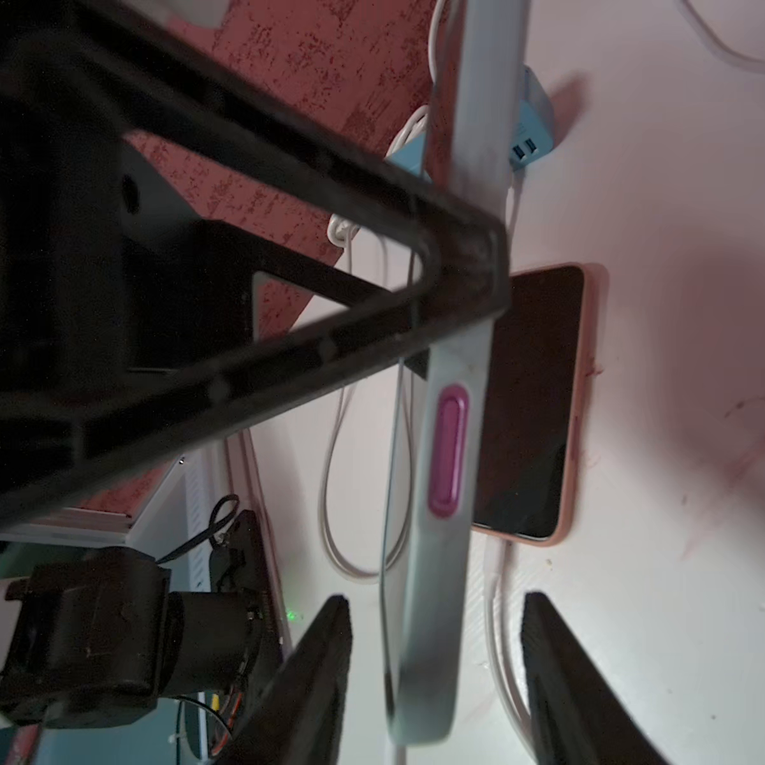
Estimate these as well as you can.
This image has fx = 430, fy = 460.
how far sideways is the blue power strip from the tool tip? 69mm right
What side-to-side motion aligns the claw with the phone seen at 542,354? 62mm right
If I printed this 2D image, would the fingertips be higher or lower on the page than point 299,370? lower
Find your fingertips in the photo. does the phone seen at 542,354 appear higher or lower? higher
